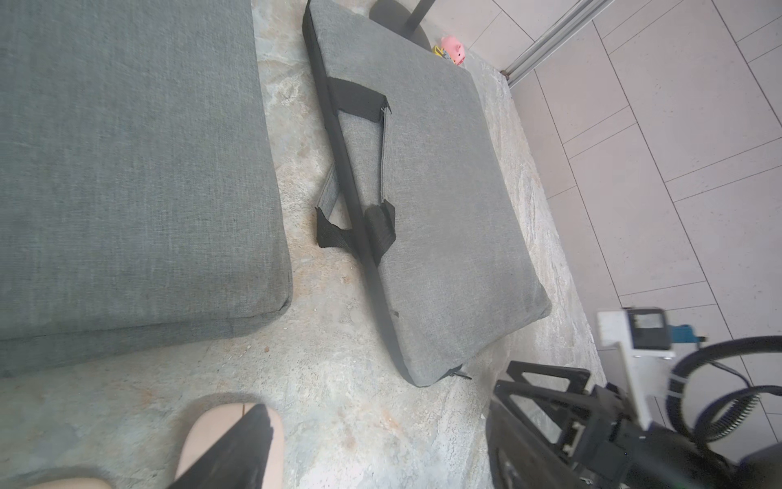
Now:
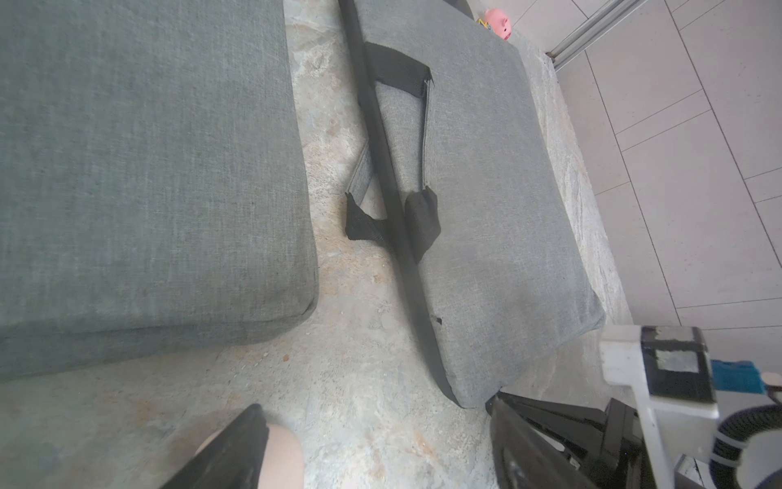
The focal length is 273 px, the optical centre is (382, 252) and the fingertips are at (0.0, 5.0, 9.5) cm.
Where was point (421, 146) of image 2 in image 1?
[380, 165]
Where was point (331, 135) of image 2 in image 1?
[302, 156]
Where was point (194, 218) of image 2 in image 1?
[186, 234]
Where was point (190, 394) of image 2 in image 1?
[185, 381]
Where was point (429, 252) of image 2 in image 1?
[386, 256]
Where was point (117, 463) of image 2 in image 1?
[126, 439]
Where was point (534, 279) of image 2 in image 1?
[482, 276]
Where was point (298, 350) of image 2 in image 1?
[277, 342]
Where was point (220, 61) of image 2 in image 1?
[203, 103]
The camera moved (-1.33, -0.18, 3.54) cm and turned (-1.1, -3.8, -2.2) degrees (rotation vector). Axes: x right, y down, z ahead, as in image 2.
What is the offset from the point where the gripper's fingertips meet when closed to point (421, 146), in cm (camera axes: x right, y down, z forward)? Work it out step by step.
Match in image 1: (380, 165)
Lens distortion: small
Without the rotation = (380, 165) rotated by (1.1, 3.8, 2.2) degrees = (402, 159)
Disparity in x = 402 − 421 = -19 px
Pixels from centre = 402 − 382 = 20 px
Depth = (focal length × move right − pixels from centre × move ahead) ÷ disparity = (273 × (-1.33) − 20 × 3.54) ÷ (-19) = (-363.09 − 70.8) ÷ (-19) = -433.89 ÷ (-19) = 22.8 cm
Right of the camera ≈ 3.3 cm
Down from the camera ≈ -8.3 cm
From the fingertips = (right, down, depth) − fingertips = (3.3, -8.3, 22.8) − (0.0, 5.0, 9.5) = (3.3, -13.3, 13.3) cm
Would closing now pinch that exact spot? no
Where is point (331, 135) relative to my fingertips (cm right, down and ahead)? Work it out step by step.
Match in image 1: (302, 156)
Lens distortion: small
Without the rotation = (302, 156) rotated by (1.1, 3.8, 2.2) degrees = (325, 149)
Disparity in y = 149 − 135 = 14 px
Pixels from centre = 149 − 252 = -103 px
Depth = (focal length × move down − pixels from centre × move ahead) ÷ disparity = (273 × (-0.18) − (-103) × 3.54) ÷ 14 = (-49.14 − (-364.62)) ÷ 14 = 315.48 ÷ 14 = 22.5 cm
Right of the camera ≈ -4.2 cm
Down from the camera ≈ -9.1 cm
From the fingertips = (right, down, depth) − fingertips = (-4.2, -9.1, 22.5) − (0.0, 5.0, 9.5) = (-4.2, -14.1, 13.0) cm
Would closing now pinch that exact spot? no
